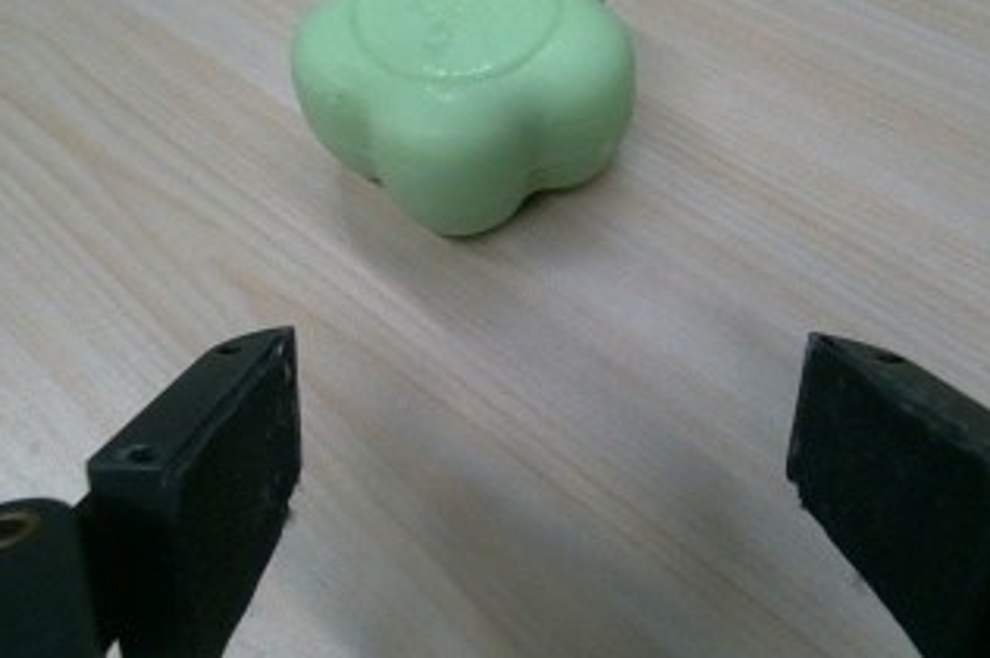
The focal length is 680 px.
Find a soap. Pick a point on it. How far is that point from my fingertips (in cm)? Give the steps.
Where the fingertips would meet: at (532, 355), depth ≈ 11.2 cm
Soap: at (468, 73), depth ≈ 11.5 cm
Forward = object depth - fingertip depth = 11.5 - 11.2 = 0.3 cm
Right of the fingertips ≈ -1.0 cm
Down from the fingertips ≈ -4.7 cm
Total distance = sqrt(forward^2 + right^2 + down^2) = sqrt(0.3^2 + (-1.0)^2 + (-4.7)^2) = 4.8 cm
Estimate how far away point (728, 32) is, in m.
0.158
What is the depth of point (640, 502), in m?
0.122
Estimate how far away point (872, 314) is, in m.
0.131
